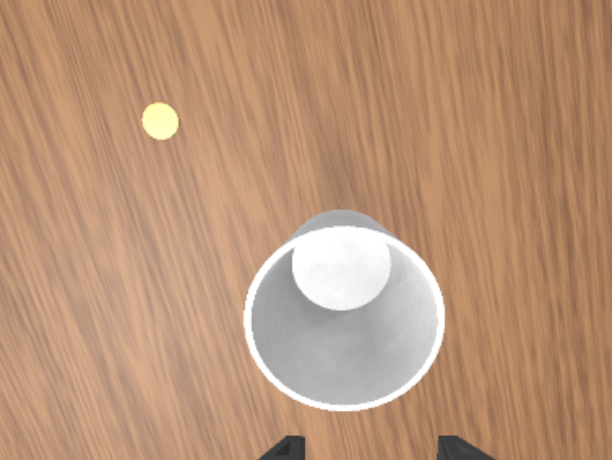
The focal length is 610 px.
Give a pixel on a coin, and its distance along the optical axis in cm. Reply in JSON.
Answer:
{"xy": [161, 121], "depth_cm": 32.5}

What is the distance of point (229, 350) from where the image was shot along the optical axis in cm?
36.2

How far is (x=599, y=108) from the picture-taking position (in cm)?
31.6

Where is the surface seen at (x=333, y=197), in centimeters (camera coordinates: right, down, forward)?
(1.5, -1.8, 33.4)

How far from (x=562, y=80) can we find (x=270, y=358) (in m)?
0.204

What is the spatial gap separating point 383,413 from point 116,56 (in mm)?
253

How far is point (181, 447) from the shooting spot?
0.382 m

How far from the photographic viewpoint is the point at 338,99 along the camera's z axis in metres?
0.320

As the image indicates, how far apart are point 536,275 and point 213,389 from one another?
201mm

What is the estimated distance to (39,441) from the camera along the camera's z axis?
0.384 metres

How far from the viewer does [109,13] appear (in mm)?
313

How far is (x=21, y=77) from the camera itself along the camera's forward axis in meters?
0.324

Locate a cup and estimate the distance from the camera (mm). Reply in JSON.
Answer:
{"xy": [344, 314], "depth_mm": 344}

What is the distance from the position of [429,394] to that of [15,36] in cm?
30.2

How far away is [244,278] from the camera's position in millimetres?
349

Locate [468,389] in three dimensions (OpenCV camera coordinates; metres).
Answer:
(0.098, 0.096, 0.363)
